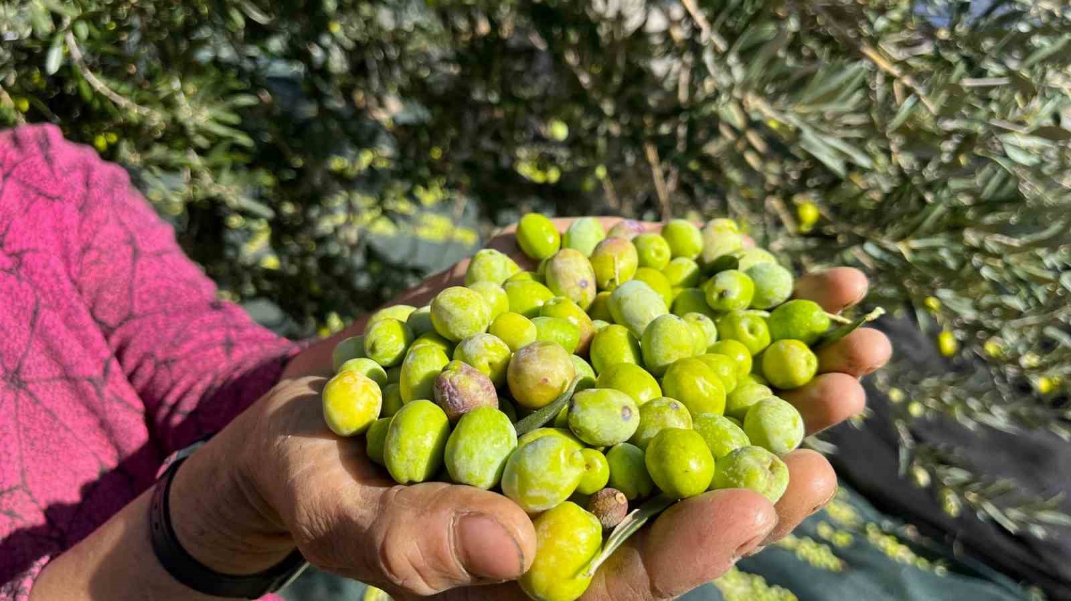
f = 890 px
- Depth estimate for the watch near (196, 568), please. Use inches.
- 11.4in.
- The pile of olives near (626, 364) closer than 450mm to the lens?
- yes
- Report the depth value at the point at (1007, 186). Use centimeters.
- Roughly 41.2cm.
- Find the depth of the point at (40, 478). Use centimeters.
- Estimated at 31.2cm.
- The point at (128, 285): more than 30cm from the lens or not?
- yes
